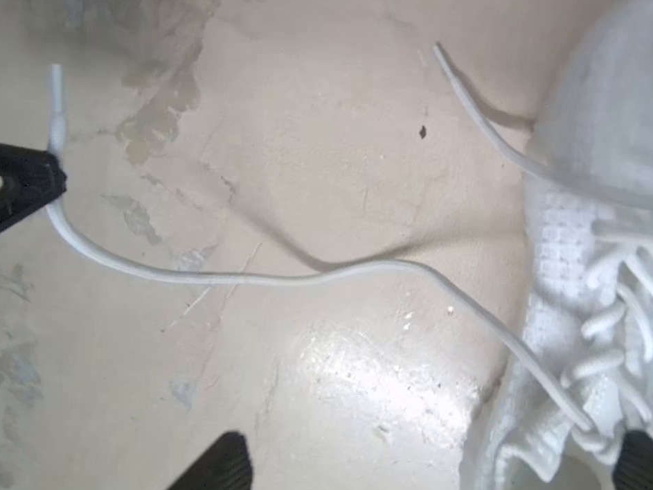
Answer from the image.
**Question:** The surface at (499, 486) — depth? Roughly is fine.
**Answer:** 0.16 metres

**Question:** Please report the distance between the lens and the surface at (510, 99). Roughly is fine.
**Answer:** 0.20 metres

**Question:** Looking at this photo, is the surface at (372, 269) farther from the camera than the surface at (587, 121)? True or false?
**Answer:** True

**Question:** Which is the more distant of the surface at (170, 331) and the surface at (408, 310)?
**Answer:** The surface at (170, 331)

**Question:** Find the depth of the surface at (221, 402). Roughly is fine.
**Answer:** 0.29 metres

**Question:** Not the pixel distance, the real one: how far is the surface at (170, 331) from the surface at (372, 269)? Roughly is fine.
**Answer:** 0.12 metres

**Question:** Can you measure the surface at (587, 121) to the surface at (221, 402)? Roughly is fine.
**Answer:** 0.23 metres

